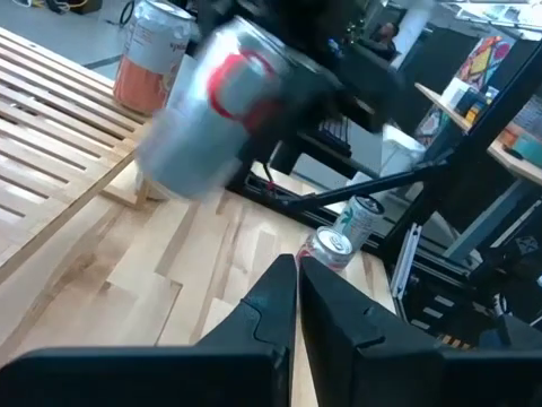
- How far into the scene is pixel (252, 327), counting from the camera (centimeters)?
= 6.3
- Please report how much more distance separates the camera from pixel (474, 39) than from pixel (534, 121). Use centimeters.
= 96.1
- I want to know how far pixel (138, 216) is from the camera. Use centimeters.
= 55.0
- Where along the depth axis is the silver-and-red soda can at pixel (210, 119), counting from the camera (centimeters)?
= 23.1
